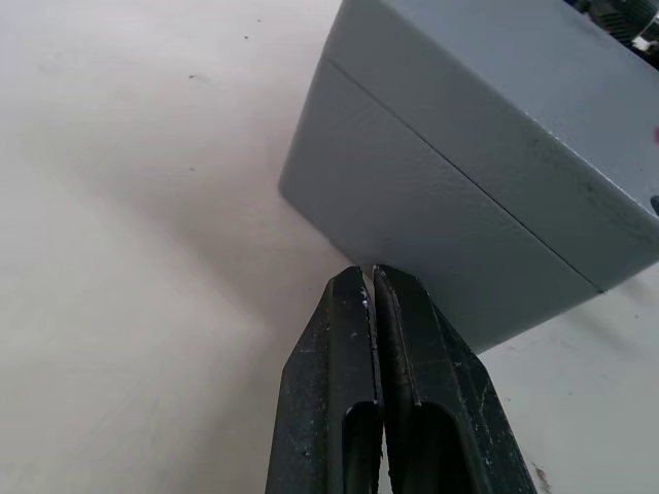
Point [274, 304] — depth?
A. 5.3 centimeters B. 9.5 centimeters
B
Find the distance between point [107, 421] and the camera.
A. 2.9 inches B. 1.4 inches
A
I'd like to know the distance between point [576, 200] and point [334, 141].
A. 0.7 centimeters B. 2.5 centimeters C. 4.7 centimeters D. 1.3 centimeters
C
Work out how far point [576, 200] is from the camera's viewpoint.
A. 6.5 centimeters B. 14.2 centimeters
A
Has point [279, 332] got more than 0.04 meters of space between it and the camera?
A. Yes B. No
A
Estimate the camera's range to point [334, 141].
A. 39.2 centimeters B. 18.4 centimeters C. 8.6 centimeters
C
